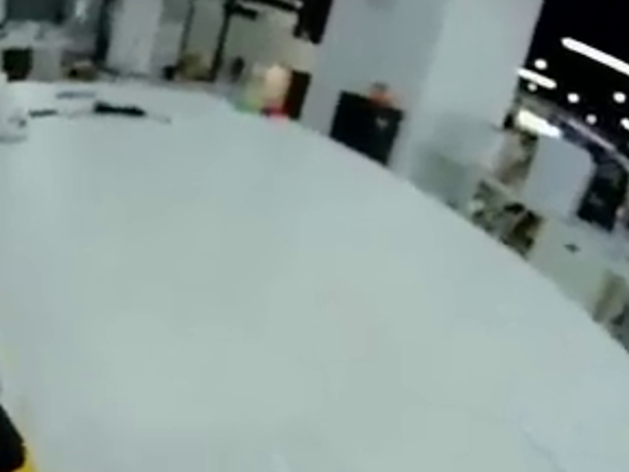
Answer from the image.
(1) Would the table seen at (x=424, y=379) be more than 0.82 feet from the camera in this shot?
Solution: yes
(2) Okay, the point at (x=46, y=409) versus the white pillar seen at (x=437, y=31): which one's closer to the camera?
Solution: point at (x=46, y=409)
